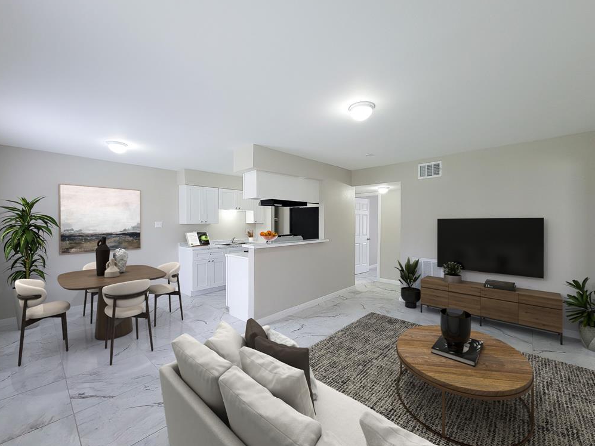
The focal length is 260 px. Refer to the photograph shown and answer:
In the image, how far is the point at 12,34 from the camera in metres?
1.56

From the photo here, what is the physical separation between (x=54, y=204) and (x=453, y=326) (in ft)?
18.6

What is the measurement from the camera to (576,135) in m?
3.30

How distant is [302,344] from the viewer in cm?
317

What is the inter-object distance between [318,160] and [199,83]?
282cm

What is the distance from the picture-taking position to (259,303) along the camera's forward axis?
12.7 feet

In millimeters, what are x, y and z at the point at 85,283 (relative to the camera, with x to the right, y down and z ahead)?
(-2407, 689, 3025)

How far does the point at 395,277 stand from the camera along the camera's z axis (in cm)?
636

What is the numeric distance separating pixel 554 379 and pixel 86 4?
4.43 metres

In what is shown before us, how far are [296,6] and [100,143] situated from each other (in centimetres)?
363

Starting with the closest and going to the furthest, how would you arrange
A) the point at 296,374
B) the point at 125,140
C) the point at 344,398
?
1. the point at 296,374
2. the point at 344,398
3. the point at 125,140

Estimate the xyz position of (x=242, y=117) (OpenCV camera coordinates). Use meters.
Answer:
(-0.57, -1.10, 2.76)

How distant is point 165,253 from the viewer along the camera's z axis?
5.50m

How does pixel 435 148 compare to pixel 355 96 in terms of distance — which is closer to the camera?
pixel 355 96

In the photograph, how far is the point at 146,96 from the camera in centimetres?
231

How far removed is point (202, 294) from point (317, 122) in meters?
4.18

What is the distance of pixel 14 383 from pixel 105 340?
822 mm

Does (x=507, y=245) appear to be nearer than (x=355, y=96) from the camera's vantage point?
No

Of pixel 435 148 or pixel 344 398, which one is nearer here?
pixel 344 398

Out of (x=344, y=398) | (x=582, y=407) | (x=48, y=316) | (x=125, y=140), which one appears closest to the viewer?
(x=344, y=398)

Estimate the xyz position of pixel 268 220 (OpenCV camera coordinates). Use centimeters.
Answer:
(-73, -7, 684)

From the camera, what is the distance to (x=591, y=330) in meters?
3.00

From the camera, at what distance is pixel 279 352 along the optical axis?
1.47m
